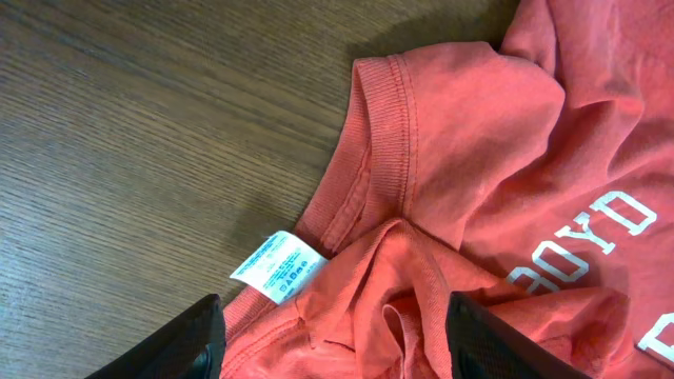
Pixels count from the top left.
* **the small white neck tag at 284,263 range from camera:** 16.8 centimetres
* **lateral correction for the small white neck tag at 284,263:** left
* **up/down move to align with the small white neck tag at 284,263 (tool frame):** down 3.4 centimetres
